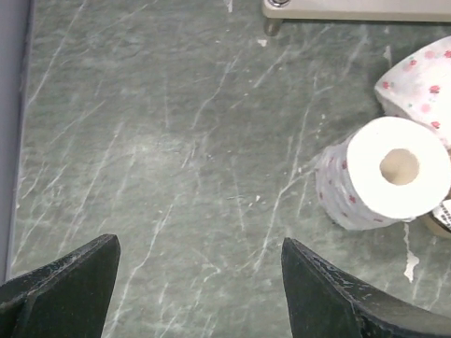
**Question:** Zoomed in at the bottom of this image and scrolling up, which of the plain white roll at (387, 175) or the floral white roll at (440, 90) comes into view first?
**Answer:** the plain white roll

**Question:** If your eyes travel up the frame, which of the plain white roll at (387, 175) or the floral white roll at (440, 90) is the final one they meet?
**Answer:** the floral white roll

